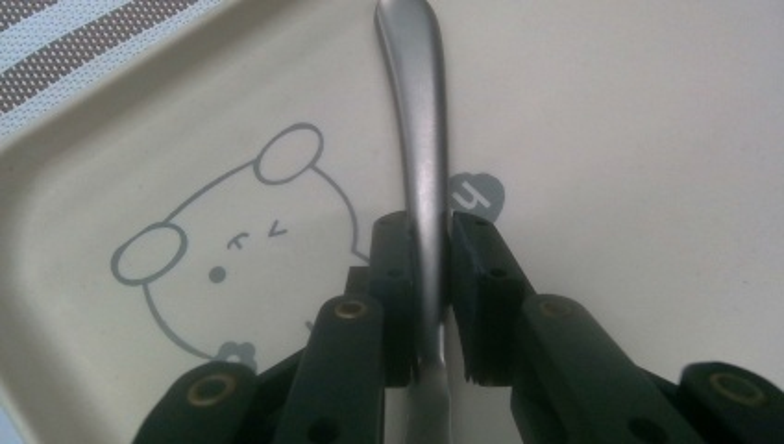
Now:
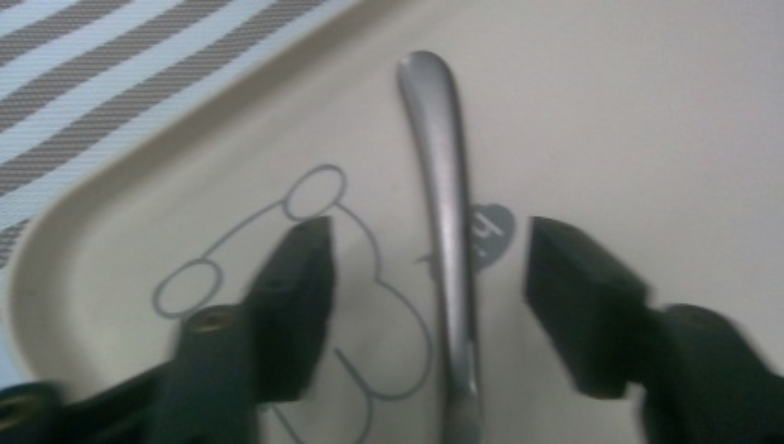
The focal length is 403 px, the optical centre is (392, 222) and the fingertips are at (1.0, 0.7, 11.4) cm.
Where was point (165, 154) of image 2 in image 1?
[122, 104]
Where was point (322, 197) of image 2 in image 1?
[297, 159]
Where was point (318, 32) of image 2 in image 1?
out of view
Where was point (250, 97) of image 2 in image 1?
[218, 42]
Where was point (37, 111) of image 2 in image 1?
out of view
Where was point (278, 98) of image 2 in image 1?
[250, 45]
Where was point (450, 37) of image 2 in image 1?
out of view
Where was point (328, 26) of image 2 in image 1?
out of view
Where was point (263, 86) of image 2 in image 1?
[232, 29]
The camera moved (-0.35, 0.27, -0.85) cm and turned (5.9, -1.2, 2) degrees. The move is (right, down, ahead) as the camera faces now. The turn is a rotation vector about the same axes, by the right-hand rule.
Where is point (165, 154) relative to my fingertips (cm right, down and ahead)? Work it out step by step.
Match in image 1: (122, 104)
Lens distortion: small
With the camera's turn undone = (122, 104) rotated by (-5.9, 1.2, -2) degrees = (137, 158)
Disparity in x = 137 - 165 = -28 px
Pixels from centre = 137 - 392 = -255 px
Depth = (focal length · move right - pixels from centre · move ahead) / disparity = (403 · (-0.35) - (-255) · (-0.85)) / (-28) = (-141.05 - 216.75) / (-28) = -357.8 / (-28) = 12.8 cm
Right of the camera = (x - centre x) · depth / focal length = (165 - 392) · 12.8 / 403 = -7.2 cm
Down from the camera = (y - centre y) · depth / focal length = (154 - 222) · 12.8 / 403 = -2.2 cm
From the fingertips = (right, down, depth) - fingertips = (-7.2, -2.2, 12.8) - (1.0, 0.7, 11.4) = (-8.2, -2.9, 1.4) cm
Between the fingers? no
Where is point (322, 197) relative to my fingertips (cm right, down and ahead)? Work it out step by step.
Match in image 1: (297, 159)
Lens distortion: small
With the camera's turn undone = (297, 159) rotated by (-5.9, 1.2, -2) degrees = (305, 204)
Disparity in x = 305 - 322 = -17 px
Pixels from centre = 305 - 392 = -87 px
Depth = (focal length · move right - pixels from centre · move ahead) / disparity = (403 · (-0.35) - (-87) · (-0.85)) / (-17) = (-141.05 - 73.95) / (-17) = -215 / (-17) = 12.6 cm
Right of the camera = (x - centre x) · depth / focal length = (322 - 392) · 12.6 / 403 = -2.2 cm
Down from the camera = (y - centre y) · depth / focal length = (197 - 222) · 12.6 / 403 = -0.8 cm
From the fingertips = (right, down, depth) - fingertips = (-2.2, -0.8, 12.6) - (1.0, 0.7, 11.4) = (-3.2, -1.5, 1.2) cm
Between the fingers? no
